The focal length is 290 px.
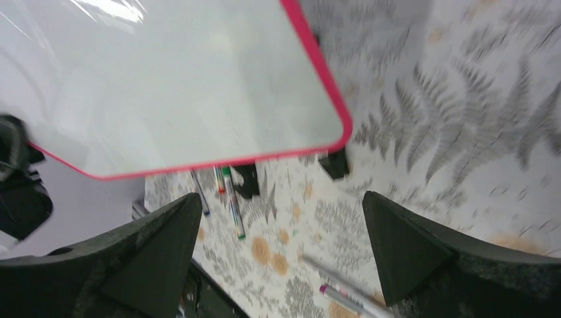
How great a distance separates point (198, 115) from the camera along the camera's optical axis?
0.204m

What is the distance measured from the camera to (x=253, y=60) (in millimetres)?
154

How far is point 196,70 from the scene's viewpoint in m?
0.172

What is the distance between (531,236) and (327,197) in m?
0.175

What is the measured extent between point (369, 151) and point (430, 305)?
211mm

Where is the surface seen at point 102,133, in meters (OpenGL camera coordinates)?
(-0.165, 0.026, -0.259)

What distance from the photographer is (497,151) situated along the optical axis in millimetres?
208

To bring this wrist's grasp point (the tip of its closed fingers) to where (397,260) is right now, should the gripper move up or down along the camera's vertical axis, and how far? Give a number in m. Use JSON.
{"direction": "down", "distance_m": 0.018}

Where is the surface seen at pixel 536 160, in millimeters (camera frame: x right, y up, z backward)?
(173, 1, -193)

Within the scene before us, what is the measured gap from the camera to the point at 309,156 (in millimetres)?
336

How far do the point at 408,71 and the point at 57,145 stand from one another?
35.4 cm

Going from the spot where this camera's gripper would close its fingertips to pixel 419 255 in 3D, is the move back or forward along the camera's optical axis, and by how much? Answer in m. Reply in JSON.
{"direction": "back", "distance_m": 0.061}

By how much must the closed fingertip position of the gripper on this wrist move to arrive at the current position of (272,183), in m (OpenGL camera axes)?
(-0.013, -0.011, -0.236)

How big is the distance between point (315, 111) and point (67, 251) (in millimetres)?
134

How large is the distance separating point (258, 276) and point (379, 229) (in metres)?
0.329

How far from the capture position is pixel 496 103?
0.207 metres

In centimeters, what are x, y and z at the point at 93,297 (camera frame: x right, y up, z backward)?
(-4.5, -3.2, -6.6)

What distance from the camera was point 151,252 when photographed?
0.310 ft

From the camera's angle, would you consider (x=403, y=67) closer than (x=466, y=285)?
No

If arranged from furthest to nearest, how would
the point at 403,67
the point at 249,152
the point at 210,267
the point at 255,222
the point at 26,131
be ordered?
the point at 210,267 > the point at 255,222 > the point at 26,131 > the point at 403,67 > the point at 249,152

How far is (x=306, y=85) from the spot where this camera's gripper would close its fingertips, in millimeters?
63

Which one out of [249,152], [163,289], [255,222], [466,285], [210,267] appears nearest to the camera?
[466,285]

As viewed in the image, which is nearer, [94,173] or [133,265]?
[133,265]

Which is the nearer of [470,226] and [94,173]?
[470,226]

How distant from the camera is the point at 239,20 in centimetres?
13.9

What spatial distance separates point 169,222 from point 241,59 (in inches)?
3.74

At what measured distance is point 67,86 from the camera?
221 millimetres
